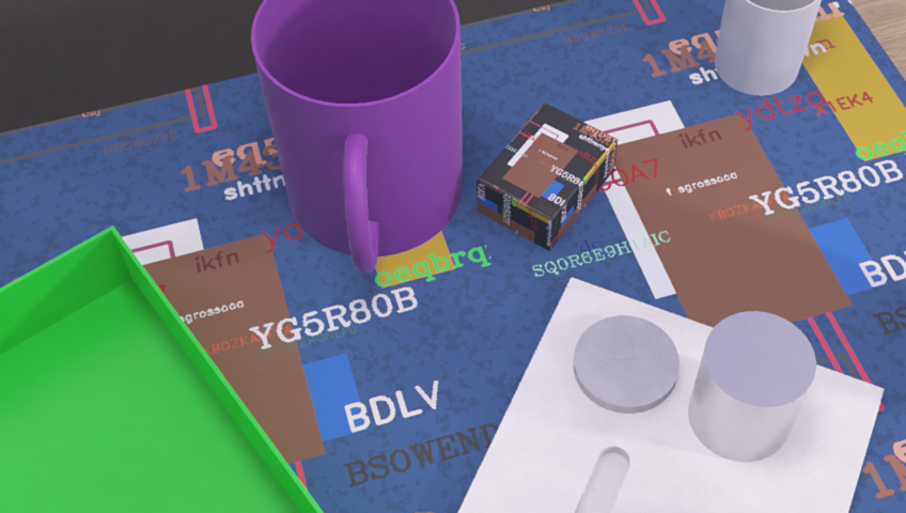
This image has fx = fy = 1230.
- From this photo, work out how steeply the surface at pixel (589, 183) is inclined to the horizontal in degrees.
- 89°
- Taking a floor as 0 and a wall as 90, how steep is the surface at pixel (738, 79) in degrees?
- 88°
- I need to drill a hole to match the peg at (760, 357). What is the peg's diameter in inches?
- 1.8 inches
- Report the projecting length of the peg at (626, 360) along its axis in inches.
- 0.3 inches
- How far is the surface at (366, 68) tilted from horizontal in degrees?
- 89°
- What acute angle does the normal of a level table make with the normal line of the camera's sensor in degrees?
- 35°
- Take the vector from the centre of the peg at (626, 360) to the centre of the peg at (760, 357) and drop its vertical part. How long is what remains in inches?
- 2.2 inches
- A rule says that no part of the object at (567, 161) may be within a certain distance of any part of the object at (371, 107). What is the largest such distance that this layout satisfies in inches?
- 0.4 inches
